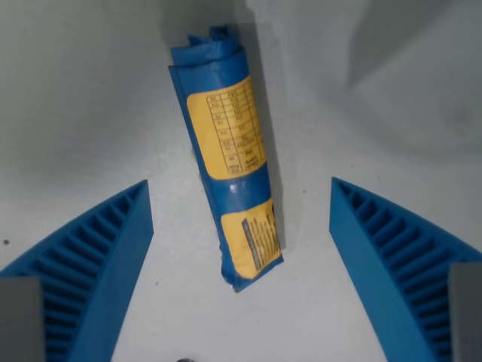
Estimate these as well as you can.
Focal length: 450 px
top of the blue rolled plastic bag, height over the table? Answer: Its top is 3 cm up.
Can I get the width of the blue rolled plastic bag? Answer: It measures about 4 cm.
